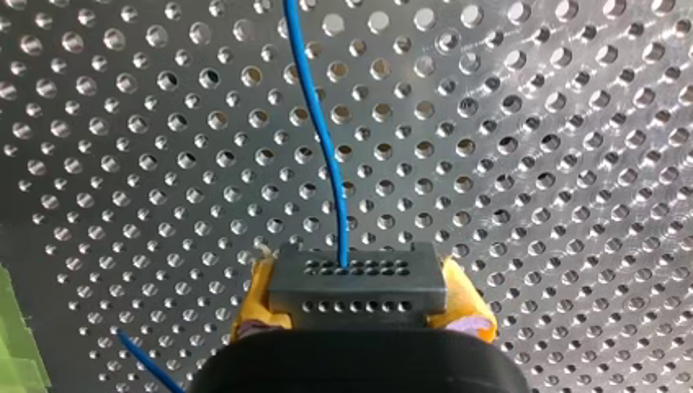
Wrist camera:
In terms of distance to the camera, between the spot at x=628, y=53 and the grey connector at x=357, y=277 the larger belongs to the spot at x=628, y=53.
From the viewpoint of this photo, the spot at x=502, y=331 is 11.7 inches away.
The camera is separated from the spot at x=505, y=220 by 10.4 inches.
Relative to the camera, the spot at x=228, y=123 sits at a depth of 9.5 inches.
